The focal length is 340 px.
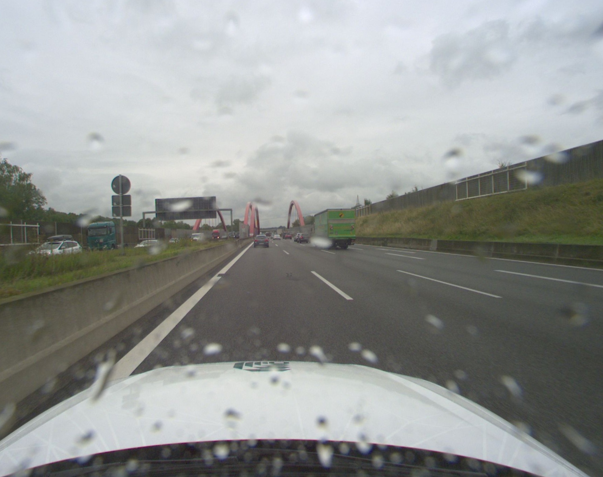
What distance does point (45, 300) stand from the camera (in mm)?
3513

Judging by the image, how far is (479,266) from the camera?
52.6ft

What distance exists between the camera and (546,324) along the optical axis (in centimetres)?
619

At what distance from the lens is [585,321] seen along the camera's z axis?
6438mm

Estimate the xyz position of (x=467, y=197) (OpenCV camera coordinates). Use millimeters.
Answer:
(17818, -4525, 40405)

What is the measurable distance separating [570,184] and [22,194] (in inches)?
2353

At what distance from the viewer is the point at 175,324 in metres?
5.67

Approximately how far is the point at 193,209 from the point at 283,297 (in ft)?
234

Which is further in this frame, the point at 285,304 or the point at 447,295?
the point at 447,295

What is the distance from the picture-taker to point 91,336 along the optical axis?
13.9ft

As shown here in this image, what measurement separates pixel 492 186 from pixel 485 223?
338 inches

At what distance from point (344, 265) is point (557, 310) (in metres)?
9.54

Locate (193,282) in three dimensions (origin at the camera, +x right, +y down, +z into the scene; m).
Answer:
(-3.53, 1.40, 10.59)

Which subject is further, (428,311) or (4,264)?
(428,311)

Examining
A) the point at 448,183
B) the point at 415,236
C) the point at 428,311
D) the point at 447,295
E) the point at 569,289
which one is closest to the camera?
the point at 428,311

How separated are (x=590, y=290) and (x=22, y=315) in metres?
12.0

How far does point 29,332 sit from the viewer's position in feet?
10.3

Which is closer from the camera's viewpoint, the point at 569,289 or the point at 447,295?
the point at 447,295

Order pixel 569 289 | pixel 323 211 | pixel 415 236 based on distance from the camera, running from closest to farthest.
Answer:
pixel 569 289 → pixel 323 211 → pixel 415 236

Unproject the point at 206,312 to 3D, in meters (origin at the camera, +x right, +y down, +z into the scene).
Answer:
(-1.88, 1.43, 6.47)

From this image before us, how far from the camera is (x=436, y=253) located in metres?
26.0

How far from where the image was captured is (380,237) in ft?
163

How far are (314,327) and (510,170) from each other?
34.1 metres
